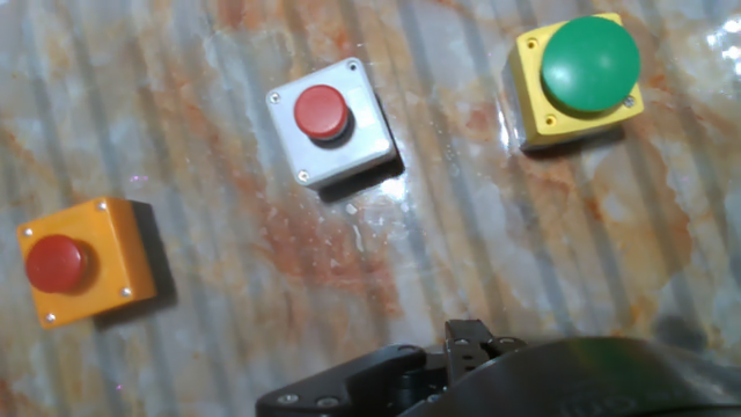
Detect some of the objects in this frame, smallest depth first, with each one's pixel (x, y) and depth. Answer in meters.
- white box red button: [330, 125]; 0.331 m
- orange box red button: [89, 258]; 0.367 m

